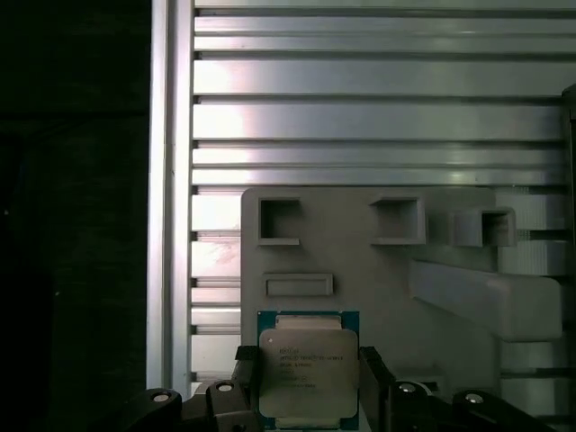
* **more remote of the cpu near (306, 371) and the grey holder tray near (378, 271):** the grey holder tray
* **the spot at pixel (415, 414) observed depth:** 9.8 centimetres
* **point-to-point distance the grey holder tray near (378, 271)–the cpu near (306, 371):** 16.6 centimetres
* **camera proximity the spot at pixel (306, 78) vs the spot at pixel (87, 235):** the spot at pixel (306, 78)
* **the spot at pixel (154, 330) → the spot at pixel (306, 78) length:** 25.5 centimetres
* **d(the spot at pixel (87, 235), the spot at pixel (415, 414)):** 123.9 centimetres
* **distance camera to the spot at pixel (296, 294):** 28.9 centimetres
* **the spot at pixel (98, 219) depth value:** 114.1 centimetres
